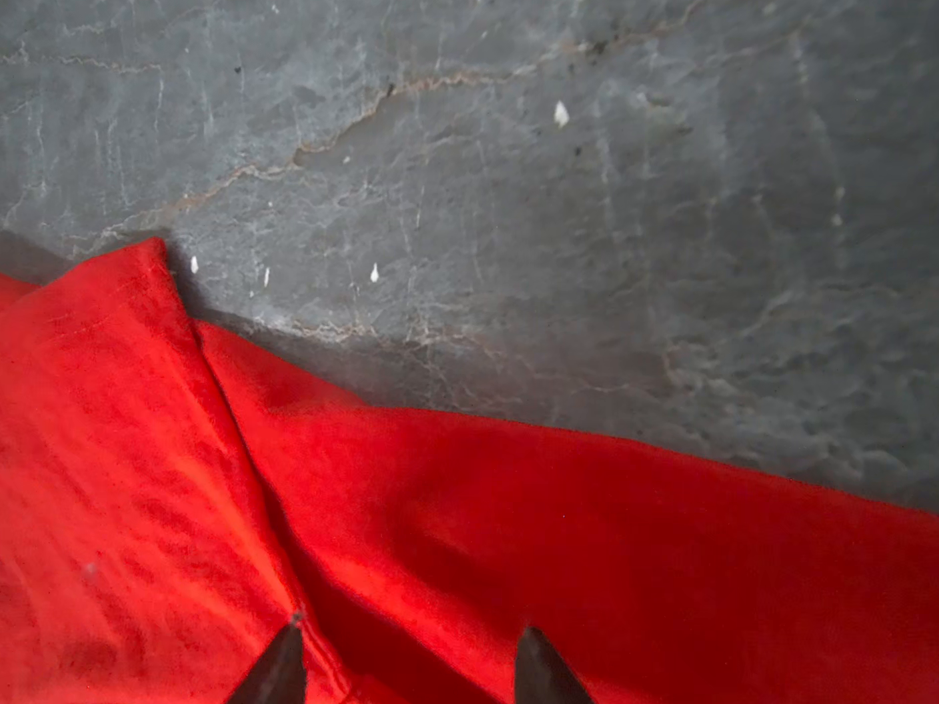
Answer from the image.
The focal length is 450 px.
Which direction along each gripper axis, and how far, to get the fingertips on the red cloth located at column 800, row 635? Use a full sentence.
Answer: Expressed in the hand's own frame, the displacement to the red cloth is 7.3 cm right, 1.2 cm up and 0.7 cm back.
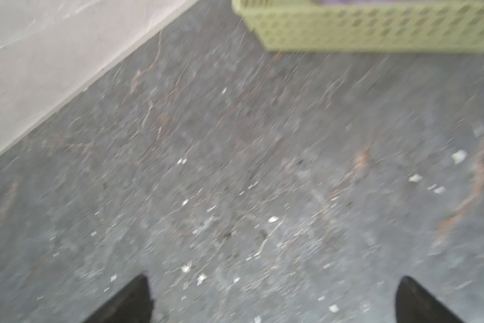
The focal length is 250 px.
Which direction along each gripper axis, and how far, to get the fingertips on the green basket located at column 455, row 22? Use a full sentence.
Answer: Expressed in the hand's own frame, the displacement to the green basket is 17.4 cm right, 7.6 cm up and 19.7 cm forward.
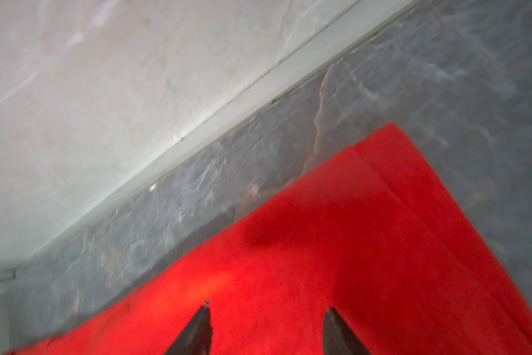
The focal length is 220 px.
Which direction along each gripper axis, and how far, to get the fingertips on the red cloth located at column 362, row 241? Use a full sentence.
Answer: Expressed in the hand's own frame, the displacement to the red cloth is 4.6 cm right, 2.2 cm up and 1.9 cm forward.
